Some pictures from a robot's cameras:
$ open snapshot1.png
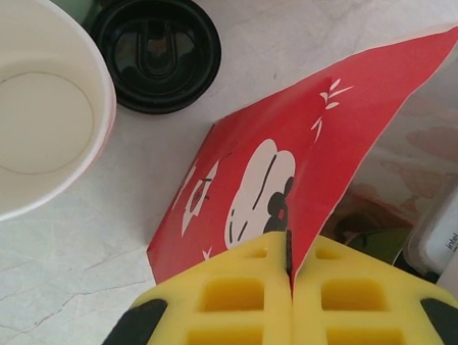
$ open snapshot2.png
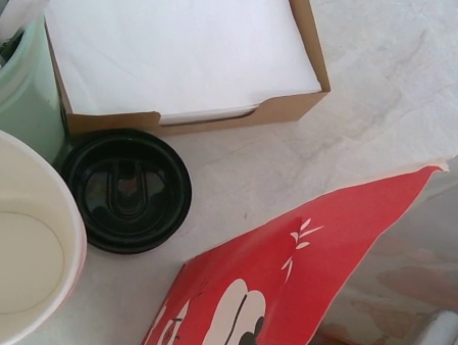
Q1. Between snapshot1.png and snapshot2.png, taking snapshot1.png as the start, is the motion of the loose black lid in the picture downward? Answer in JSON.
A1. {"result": "yes"}

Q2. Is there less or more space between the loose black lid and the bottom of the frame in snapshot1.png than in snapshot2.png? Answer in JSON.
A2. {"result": "more"}

